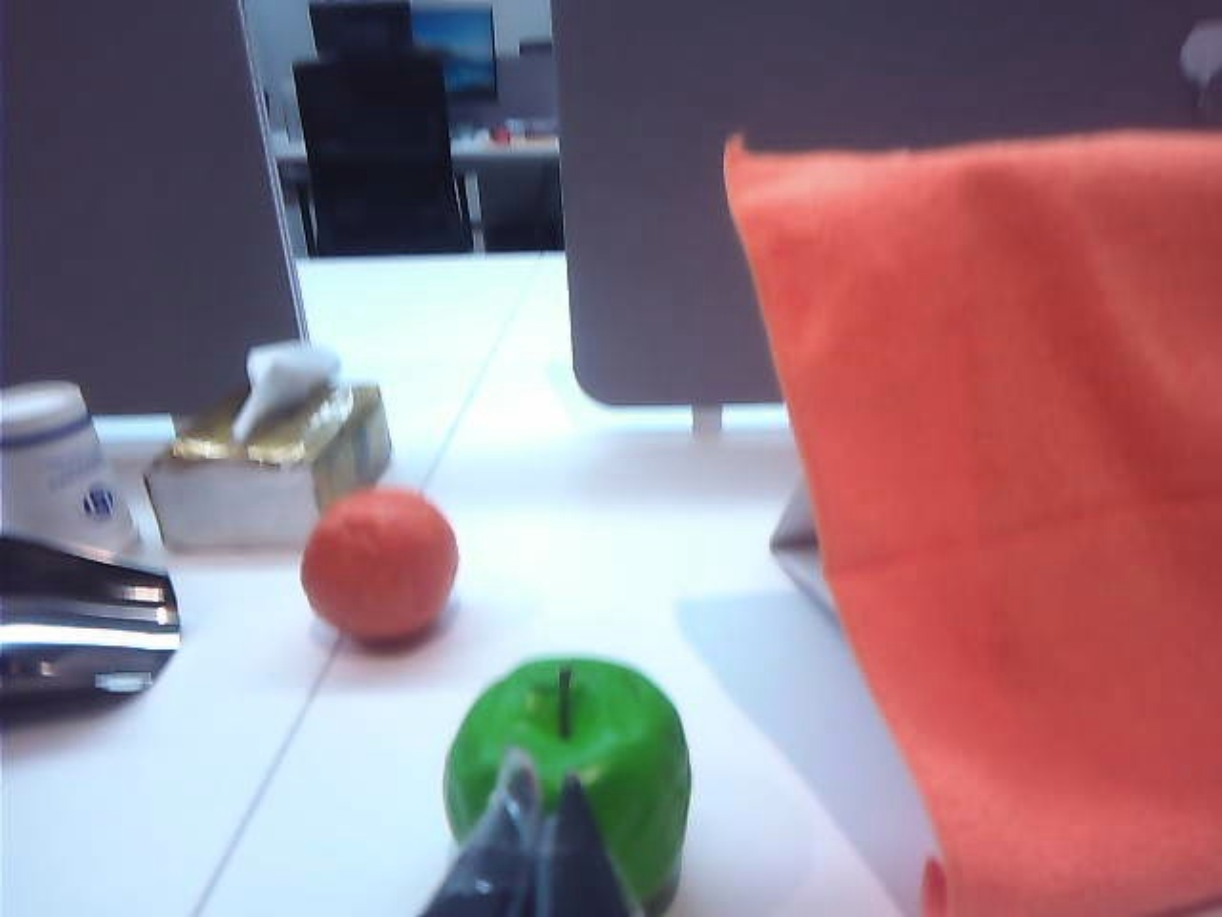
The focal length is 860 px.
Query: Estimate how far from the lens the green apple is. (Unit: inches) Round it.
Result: 11 inches.
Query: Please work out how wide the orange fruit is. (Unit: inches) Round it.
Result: 3 inches.
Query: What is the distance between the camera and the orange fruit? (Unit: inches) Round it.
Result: 16 inches.
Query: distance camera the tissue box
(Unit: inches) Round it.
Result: 20 inches.
